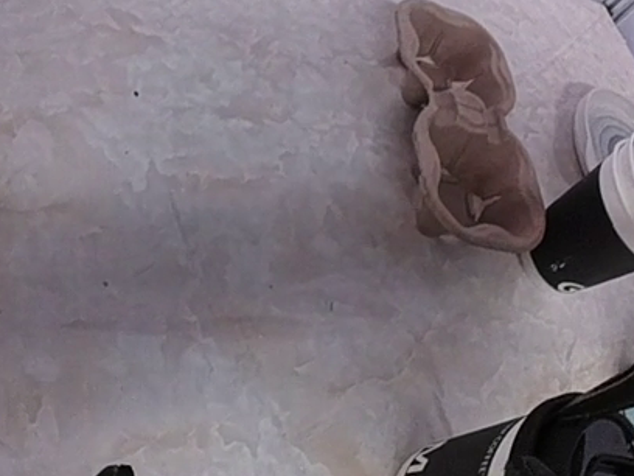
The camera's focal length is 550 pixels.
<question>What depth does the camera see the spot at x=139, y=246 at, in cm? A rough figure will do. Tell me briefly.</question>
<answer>About 28 cm.</answer>
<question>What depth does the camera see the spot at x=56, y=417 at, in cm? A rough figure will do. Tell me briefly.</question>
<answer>About 23 cm.</answer>
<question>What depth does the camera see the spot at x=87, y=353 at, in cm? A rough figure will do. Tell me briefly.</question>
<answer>About 25 cm.</answer>
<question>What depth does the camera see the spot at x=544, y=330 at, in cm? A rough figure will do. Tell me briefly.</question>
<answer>About 37 cm.</answer>
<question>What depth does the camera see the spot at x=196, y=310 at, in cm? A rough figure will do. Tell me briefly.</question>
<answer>About 28 cm.</answer>
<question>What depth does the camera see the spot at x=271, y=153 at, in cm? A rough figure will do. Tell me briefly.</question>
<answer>About 34 cm.</answer>
